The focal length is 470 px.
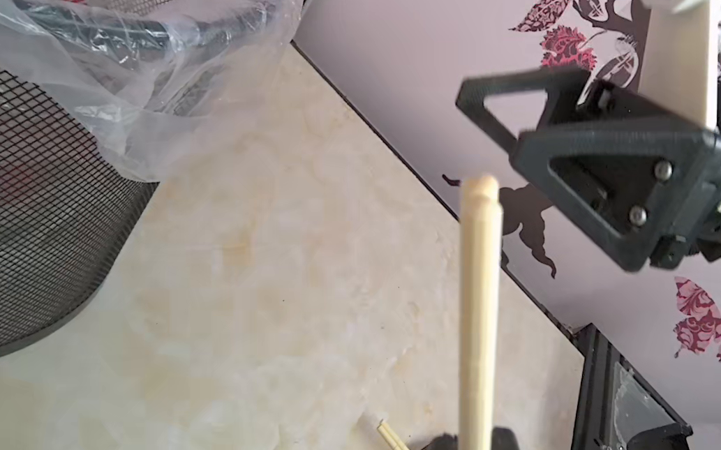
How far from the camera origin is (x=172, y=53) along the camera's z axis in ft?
0.626

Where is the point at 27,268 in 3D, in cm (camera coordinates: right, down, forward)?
(-16.8, 2.0, 29.1)

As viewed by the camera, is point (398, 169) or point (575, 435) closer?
point (575, 435)

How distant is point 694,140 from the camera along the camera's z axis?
0.163 metres

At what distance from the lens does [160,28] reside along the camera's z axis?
18.5cm

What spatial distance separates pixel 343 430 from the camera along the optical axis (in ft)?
1.448

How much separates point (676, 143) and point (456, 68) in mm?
603

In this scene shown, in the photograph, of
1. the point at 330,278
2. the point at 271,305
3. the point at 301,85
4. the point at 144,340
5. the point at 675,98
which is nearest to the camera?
the point at 675,98

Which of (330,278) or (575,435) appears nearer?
(330,278)

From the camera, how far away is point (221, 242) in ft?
1.622

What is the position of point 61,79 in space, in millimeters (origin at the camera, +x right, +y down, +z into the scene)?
(-96, -46, 179)

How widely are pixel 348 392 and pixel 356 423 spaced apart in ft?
0.089

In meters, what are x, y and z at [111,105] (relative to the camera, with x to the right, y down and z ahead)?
(-0.090, -0.043, 0.199)

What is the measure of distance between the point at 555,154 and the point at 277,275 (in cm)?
37.0

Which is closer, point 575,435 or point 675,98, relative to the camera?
point 675,98

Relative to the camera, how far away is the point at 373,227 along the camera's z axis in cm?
62.6

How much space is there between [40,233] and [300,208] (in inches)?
12.54

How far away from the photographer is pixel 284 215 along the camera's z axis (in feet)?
1.825

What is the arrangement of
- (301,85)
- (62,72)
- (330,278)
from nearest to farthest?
(62,72), (330,278), (301,85)

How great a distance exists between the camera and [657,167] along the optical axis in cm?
17.3

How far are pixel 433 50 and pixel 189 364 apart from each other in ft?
1.808

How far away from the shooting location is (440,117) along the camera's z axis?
776 millimetres

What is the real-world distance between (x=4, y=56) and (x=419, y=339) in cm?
45.8
